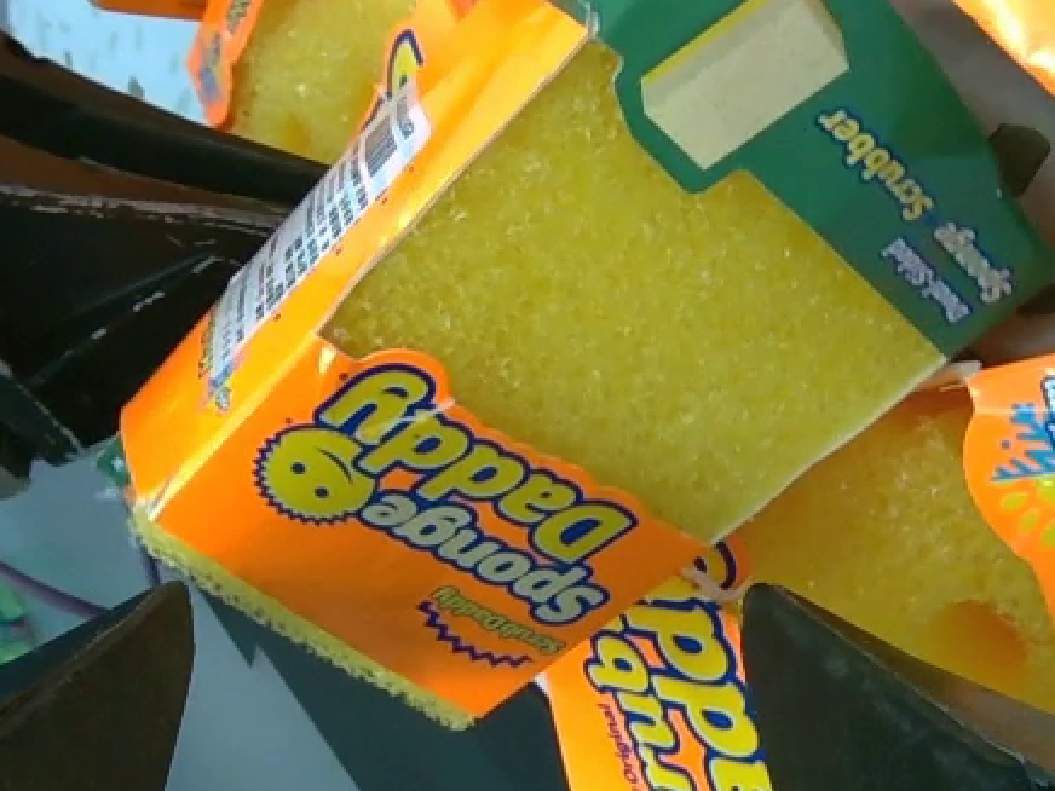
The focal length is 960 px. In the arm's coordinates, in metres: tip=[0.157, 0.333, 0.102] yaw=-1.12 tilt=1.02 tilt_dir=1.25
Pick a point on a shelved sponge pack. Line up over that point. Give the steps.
Shelved sponge pack: at (678, 214)
Going straight down, the gripper lands at: (465, 608)
Gap right in the image ≈ 0.033 m
Gap up in the image ≈ 0.059 m
Image right, in the arm's axes = (cos(yaw), sin(yaw)) = (cos(-1.12), sin(-1.12)) = (0.436, -0.900)
Image up, in the arm's axes = (-sin(yaw), cos(yaw)) = (0.900, 0.436)
Move = gap right × image right + gap up × image up = 0.033 × (0.436, -0.900) + 0.059 × (0.900, 0.436) = (0.067, -0.004) m
Goal = tip + move = (0.157, 0.333) + (0.067, -0.004) = (0.224, 0.329) m
Distance to move = √(0.067² + (-0.004)²) = 0.067 m
Lined up before moving (within 0.02 m)? 0.067 ≥ 0.02, so no
